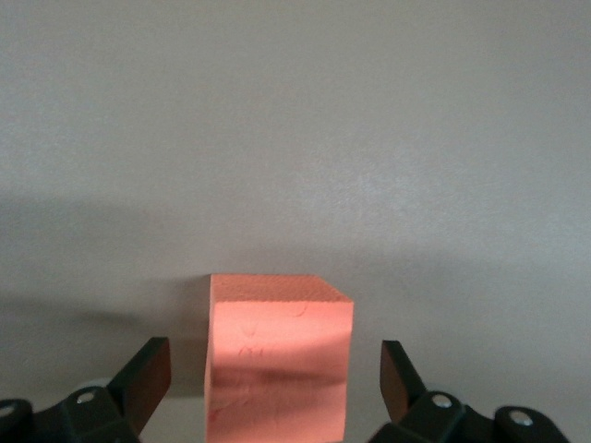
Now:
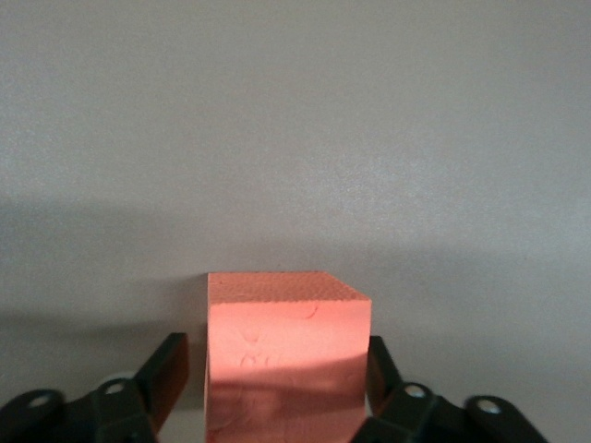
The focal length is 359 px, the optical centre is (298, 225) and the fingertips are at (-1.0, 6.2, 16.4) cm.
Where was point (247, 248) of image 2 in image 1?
[247, 253]
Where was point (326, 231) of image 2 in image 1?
[318, 239]
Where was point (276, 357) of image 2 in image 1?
[270, 349]
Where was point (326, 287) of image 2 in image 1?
[315, 289]
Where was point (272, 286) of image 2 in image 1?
[268, 287]
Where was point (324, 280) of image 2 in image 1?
[314, 283]
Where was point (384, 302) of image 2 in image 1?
[369, 304]
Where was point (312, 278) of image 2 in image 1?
[304, 281]
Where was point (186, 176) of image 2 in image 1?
[192, 187]
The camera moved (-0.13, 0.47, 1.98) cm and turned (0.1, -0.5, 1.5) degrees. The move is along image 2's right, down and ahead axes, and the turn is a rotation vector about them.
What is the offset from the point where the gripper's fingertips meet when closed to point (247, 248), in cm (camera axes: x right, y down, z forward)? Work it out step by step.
Match in image 1: (247, 253)
Lens distortion: small
Corrected for the turn = (247, 253) rotated by (-0.1, 0.5, -1.5) degrees = (251, 255)
Shift in y = 255 - 248 = 7 px, too small to triangulate
Estimated depth ~ 17.5 cm
Right of the camera = (x - centre x) * depth / focal length = (247 - 298) * 17.5 / 359 = -2.5 cm
Down from the camera = (y - centre y) * depth / focal length = (248 - 225) * 17.5 / 359 = 1.1 cm
Offset = (right, down, depth) - fingertips = (-2.5, 1.1, 17.5) - (-1.0, 6.2, 16.4) = (-1.5, -5.1, 1.1) cm
Is that point where the fingertips would close? no
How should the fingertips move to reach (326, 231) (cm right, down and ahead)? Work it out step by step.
Match in image 1: (318, 239)
Lens distortion: small
Corrected for the turn = (318, 239) rotated by (-0.1, 0.5, -1.5) degrees = (322, 239)
Shift in y = 239 - 231 = 8 px, too small to triangulate
Estimated depth ~ 18.4 cm
Right of the camera = (x - centre x) * depth / focal length = (326 - 298) * 18.4 / 359 = 1.4 cm
Down from the camera = (y - centre y) * depth / focal length = (231 - 225) * 18.4 / 359 = 0.3 cm
Offset = (right, down, depth) - fingertips = (1.4, 0.3, 18.4) - (-1.0, 6.2, 16.4) = (2.4, -5.9, 2.0) cm
Is that point where the fingertips would close? no
